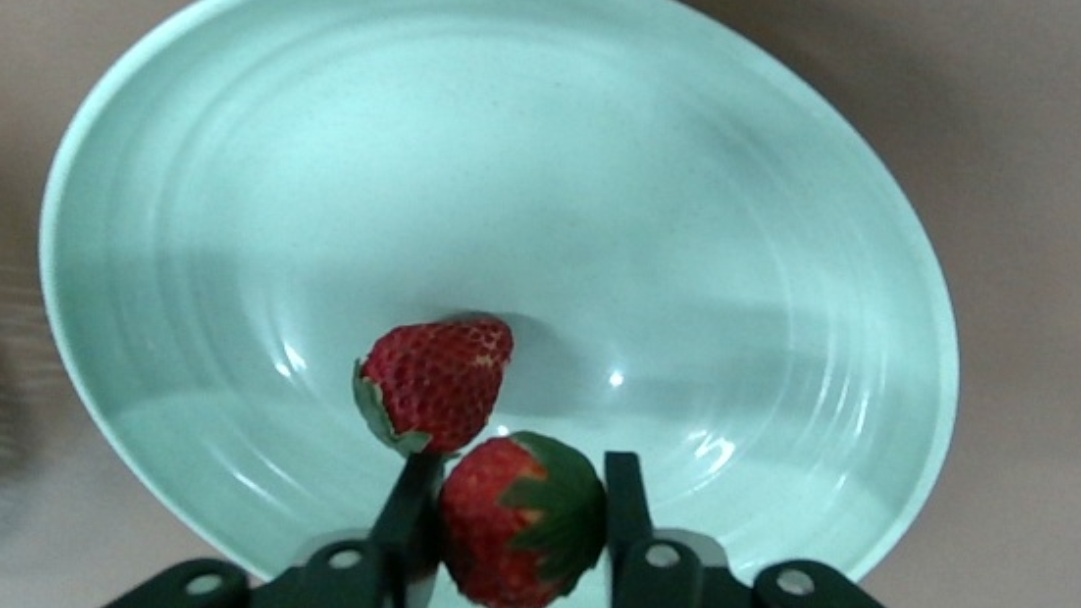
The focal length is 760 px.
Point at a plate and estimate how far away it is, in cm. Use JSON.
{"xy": [524, 122], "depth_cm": 15.5}
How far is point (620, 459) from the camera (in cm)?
15.5
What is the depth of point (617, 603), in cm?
10.2
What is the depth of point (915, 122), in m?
0.147
